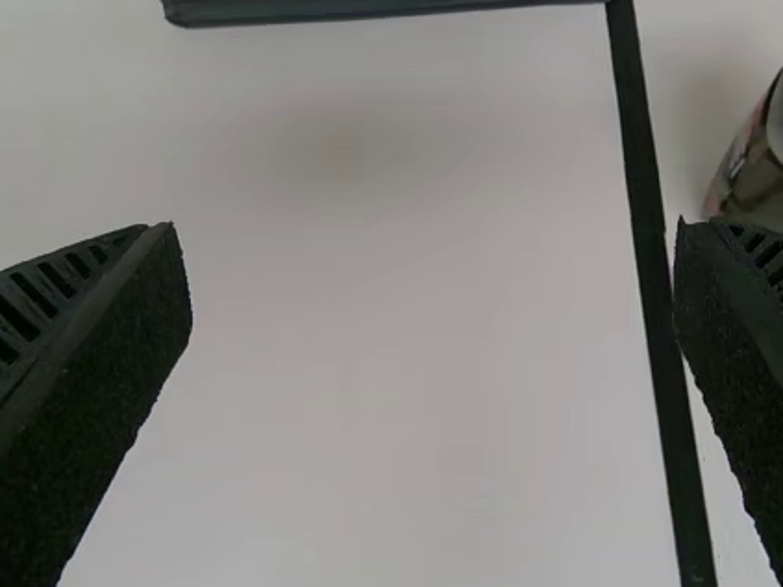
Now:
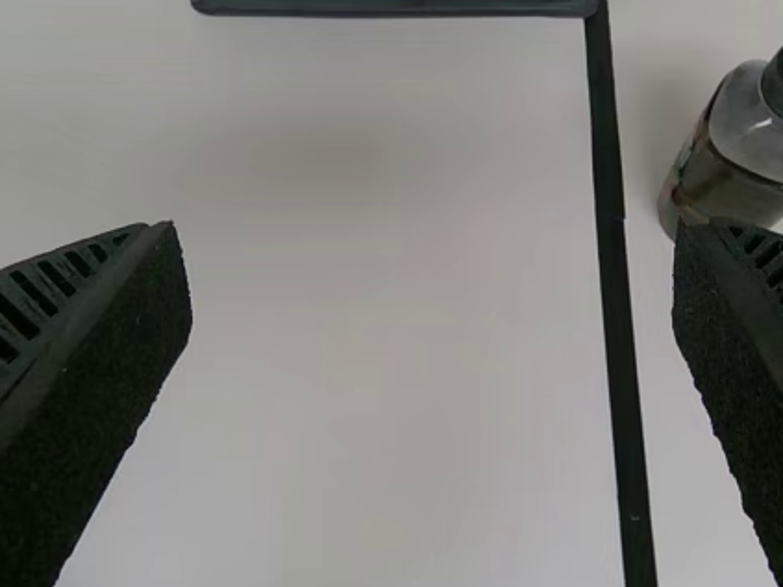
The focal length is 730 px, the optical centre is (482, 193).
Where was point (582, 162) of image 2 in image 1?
[612, 168]
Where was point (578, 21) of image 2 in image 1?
[598, 7]
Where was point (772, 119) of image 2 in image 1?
out of view
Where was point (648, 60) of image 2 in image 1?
[681, 46]
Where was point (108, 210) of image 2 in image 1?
hidden
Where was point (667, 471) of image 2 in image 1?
[732, 525]
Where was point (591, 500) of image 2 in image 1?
[646, 564]
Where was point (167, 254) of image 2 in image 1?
on the gripper
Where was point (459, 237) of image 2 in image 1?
[479, 265]
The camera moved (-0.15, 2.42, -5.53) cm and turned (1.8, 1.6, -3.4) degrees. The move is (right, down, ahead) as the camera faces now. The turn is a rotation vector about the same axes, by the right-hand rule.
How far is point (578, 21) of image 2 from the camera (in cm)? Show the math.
Match in image 1: (598, 7)
Lens distortion: small
Corrected for the turn = (598, 7) rotated by (-1.8, -1.6, 3.4) degrees = (586, 38)
Parallax in y = 38 - 21 = 17 px
Pixels from centre = 38 - 193 = -155 px
Depth = (focal length * move down - pixels from centre * move ahead) / parallax = (730 * 2.42 - (-155) * (-5.53)) / 17 = (1766.6 - 857.15) / 17 = 909.45 / 17 = 53.5 cm
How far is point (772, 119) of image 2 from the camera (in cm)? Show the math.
Match in image 1: out of view, so can't triangulate
Estimated depth ≈ 34.1 cm
